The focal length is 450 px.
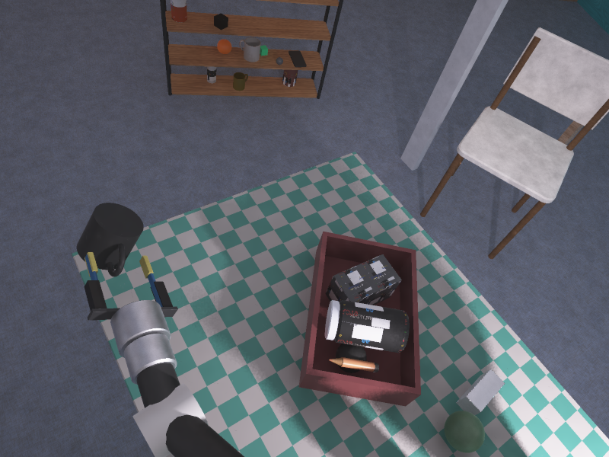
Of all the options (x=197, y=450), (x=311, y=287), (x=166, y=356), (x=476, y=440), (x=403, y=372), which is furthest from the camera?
(x=311, y=287)

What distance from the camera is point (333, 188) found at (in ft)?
3.622

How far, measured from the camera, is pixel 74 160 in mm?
2077

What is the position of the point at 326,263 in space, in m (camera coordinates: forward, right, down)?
(0.967, 0.049, 0.077)

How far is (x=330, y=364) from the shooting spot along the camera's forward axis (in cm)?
83.7

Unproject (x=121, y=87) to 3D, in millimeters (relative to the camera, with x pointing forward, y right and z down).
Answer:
(2417, -991, -760)

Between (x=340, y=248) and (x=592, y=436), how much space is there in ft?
1.951

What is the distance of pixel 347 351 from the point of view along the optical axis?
0.801 metres

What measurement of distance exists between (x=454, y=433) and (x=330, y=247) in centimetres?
41.4

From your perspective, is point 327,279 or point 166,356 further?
point 327,279

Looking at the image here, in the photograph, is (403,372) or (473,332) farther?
(473,332)

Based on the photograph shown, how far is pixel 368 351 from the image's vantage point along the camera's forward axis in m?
0.865

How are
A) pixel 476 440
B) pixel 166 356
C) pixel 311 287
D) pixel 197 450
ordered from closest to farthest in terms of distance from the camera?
pixel 197 450, pixel 166 356, pixel 476 440, pixel 311 287

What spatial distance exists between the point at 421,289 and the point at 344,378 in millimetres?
314

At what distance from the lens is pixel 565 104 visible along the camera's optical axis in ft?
6.271

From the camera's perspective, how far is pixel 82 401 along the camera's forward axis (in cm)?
149.3

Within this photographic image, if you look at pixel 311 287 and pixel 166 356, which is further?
pixel 311 287

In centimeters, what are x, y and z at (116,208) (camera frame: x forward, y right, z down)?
(75.6, -31.9, -3.4)

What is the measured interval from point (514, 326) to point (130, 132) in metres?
2.034

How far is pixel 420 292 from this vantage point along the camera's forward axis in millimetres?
970

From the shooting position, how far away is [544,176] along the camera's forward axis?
73.68 inches

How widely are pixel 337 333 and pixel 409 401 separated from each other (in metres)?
0.179

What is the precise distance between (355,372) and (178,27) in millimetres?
1989
